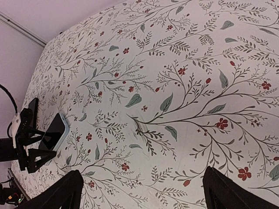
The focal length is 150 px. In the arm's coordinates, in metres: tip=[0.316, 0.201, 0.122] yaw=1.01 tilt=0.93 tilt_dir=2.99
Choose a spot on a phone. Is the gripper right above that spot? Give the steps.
Phone: pixel (54, 132)
Spot straight below the gripper: (181, 168)
Offset right in the image ≈ -0.310 m
Offset up in the image ≈ 0.076 m
Image right, in the arm's axes = (cos(yaw), sin(yaw)) = (cos(1.01), sin(1.01)) = (0.532, 0.847)
Image up, in the arm's axes = (-sin(yaw), cos(yaw)) = (-0.847, 0.532)
Move = offset right × image right + offset up × image up = -0.310 × (0.532, 0.847) + 0.076 × (-0.847, 0.532) = (-0.229, -0.222) m
Goal = tip + move = (0.316, 0.201) + (-0.229, -0.222) = (0.087, -0.021) m
Distance to move = √((-0.229)² + (-0.222)²) = 0.319 m
Lined up (within 0.02 m)? 0.319 ≥ 0.02, so no
